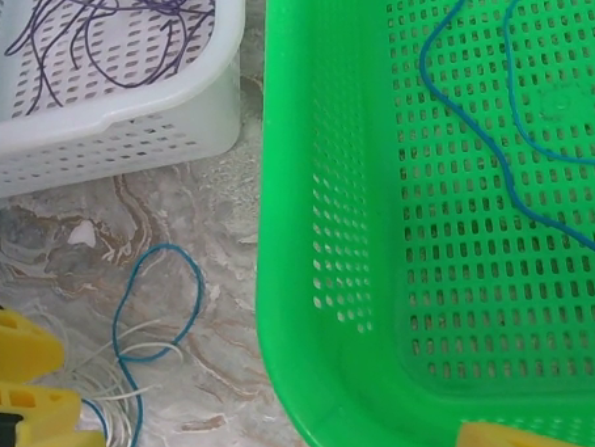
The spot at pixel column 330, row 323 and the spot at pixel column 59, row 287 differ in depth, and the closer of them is the spot at pixel column 330, row 323.
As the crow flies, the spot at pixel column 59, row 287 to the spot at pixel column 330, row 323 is twenty centimetres.
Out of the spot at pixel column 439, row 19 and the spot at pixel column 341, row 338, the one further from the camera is the spot at pixel column 439, row 19.
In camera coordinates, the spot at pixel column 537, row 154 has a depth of twenty-seven centimetres.
